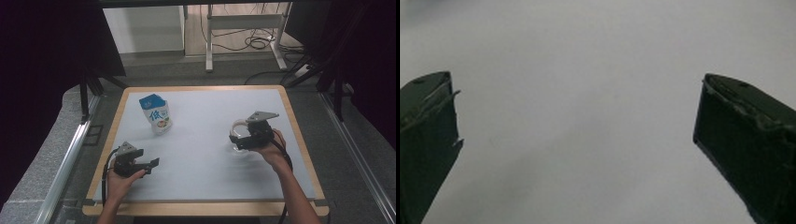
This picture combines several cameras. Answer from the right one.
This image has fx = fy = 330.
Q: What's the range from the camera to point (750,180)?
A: 8.7 cm
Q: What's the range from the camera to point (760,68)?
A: 22.9 cm
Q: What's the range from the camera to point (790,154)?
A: 7.6 cm
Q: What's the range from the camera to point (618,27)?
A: 20.9 cm
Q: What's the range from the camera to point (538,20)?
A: 19.1 cm
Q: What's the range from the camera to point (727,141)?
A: 9.3 cm
